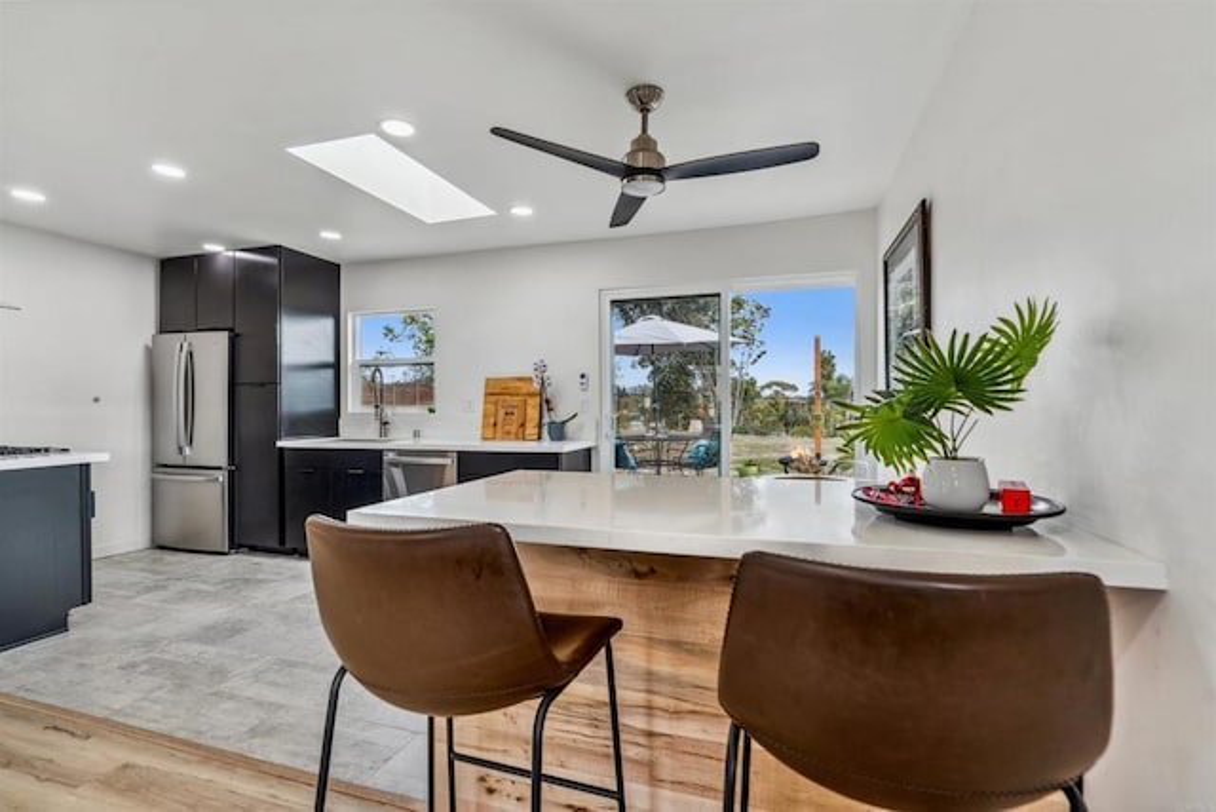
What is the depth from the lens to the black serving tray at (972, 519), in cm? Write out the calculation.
Edges: (856, 501), (1066, 506)
True span across the line of sight ≈ 39.6 cm
Span in pixels = √((1066 - 856)² + (506 - 501)²) = 210 px
Focal length ≈ 610 px
Depth = focal length · true span / span in pixels = 610 · 39.6 / 210 = 115.0 cm
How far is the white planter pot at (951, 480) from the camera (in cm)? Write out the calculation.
Edges: (920, 484), (990, 484)
True span across the line of sight ≈ 13.2 cm
Span in pixels = 990 - 920 = 70 px
Depth = focal length · true span / span in pixels = 610 · 13.2 / 70 = 115.0 cm
